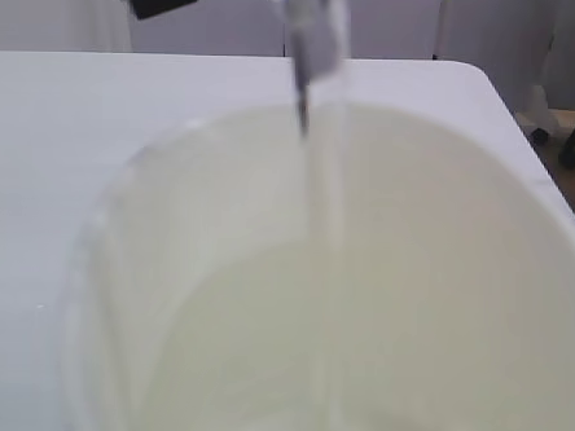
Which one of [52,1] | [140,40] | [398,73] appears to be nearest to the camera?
[398,73]

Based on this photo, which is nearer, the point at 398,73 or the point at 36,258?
the point at 36,258

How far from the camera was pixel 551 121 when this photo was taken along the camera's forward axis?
2.214 m

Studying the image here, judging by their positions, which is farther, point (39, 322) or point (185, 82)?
point (185, 82)

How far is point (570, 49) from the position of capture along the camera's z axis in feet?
6.836

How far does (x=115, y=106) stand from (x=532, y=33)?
1.846m

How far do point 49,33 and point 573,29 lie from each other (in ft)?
5.274

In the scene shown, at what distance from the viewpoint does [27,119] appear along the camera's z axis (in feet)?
1.528

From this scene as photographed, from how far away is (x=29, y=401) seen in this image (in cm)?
26.1

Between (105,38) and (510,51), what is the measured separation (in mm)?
1258

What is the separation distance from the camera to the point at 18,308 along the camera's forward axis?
12.05 inches

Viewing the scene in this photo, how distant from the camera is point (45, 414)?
10.08 inches

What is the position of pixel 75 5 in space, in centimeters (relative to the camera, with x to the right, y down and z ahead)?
(-42.8, -42.5, 132.9)

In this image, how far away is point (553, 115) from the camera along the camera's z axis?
7.281 ft

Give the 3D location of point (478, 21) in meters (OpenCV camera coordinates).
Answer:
(0.582, -0.591, 1.946)

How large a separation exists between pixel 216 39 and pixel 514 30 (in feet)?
3.077

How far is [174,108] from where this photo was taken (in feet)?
1.600

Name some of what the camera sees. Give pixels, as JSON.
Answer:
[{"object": "cup", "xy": [517, 329]}]
